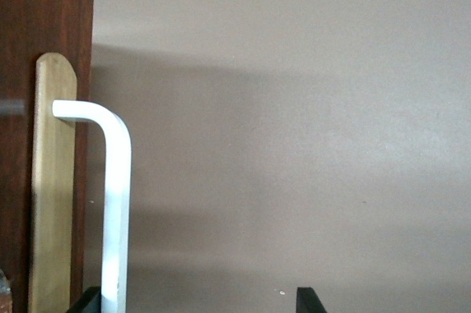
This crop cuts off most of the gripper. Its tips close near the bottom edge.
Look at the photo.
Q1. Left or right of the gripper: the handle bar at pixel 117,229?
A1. left

